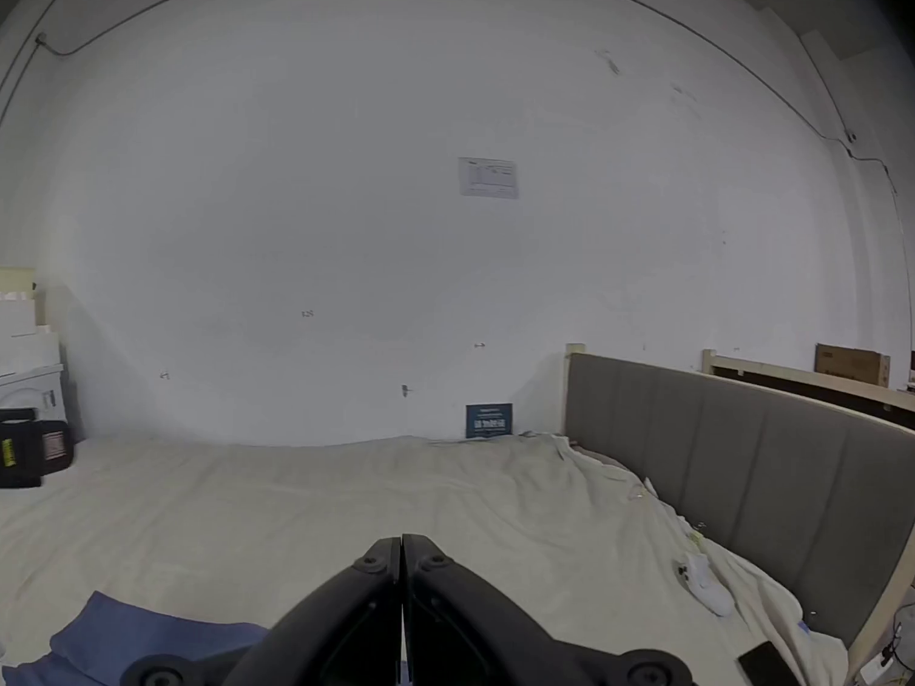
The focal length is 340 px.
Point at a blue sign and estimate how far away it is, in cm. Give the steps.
Location: (482, 420)
Opposite edges: (466, 422), (512, 419)
Span in the image = sqrt((512 - 466)^2 + (422 - 419)^2) = 46 px
Physical span: about 17.6 cm
Distance = focal length * physical span / span in the image = 340 * 17.6 / 46 = 130.1 cm
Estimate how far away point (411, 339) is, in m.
1.187
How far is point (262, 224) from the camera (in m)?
1.093
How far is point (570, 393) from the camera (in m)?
1.096
